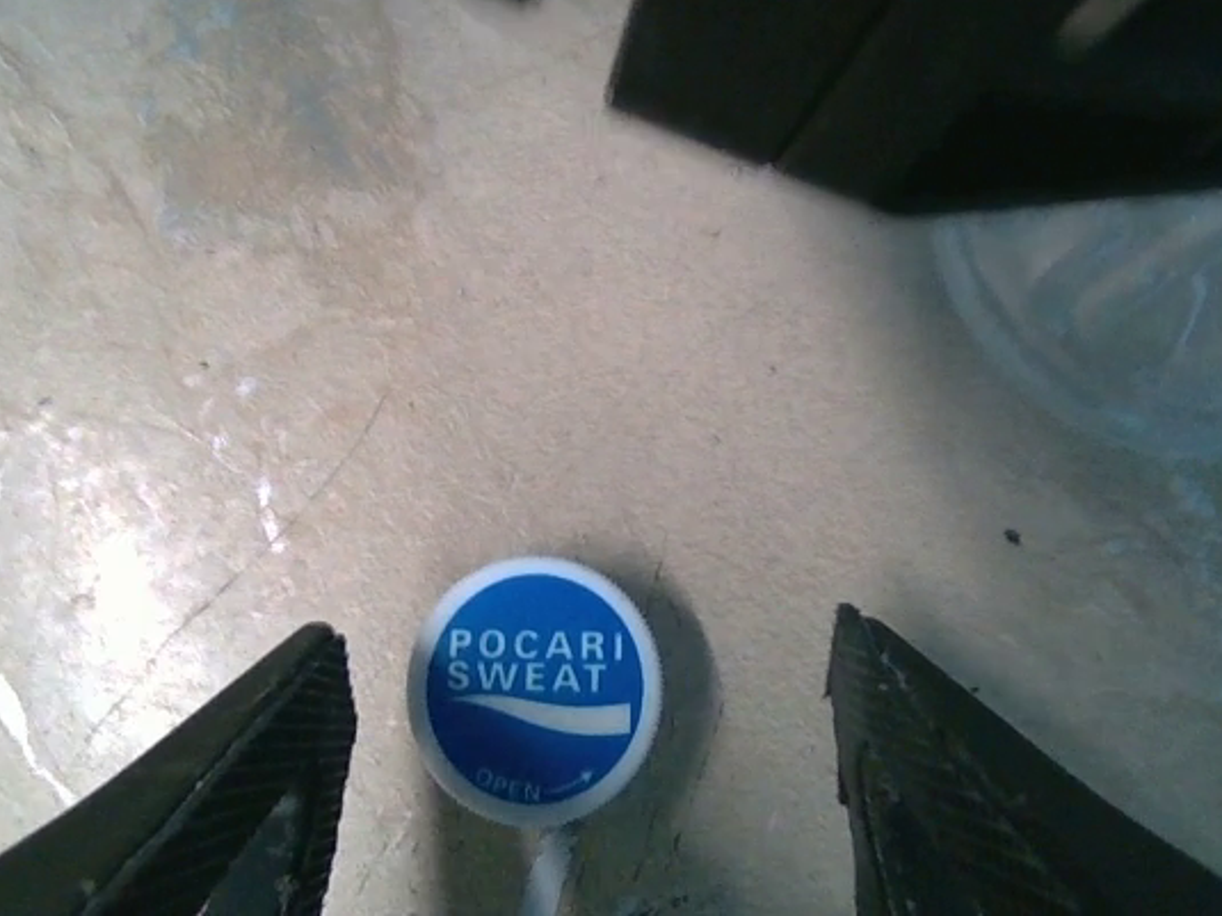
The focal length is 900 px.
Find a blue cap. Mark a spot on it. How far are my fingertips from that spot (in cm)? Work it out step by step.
Where the fingertips would meet: at (589, 667), depth ~ 9.6 cm
Blue cap: at (535, 690), depth ~ 10.0 cm
Forward = object depth - fingertip depth = 10.0 - 9.6 = 0.4 cm
Right of the fingertips ~ -0.6 cm
Down from the fingertips ~ 0.4 cm
Straight-line distance = sqrt(forward**2 + right**2 + down**2) = sqrt(0.4**2 + (-0.6)**2 + 0.4**2) = 0.8 cm
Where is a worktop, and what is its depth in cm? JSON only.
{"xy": [186, 279], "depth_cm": 13.3}
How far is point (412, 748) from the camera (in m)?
0.112
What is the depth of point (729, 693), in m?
0.114
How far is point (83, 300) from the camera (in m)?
0.132
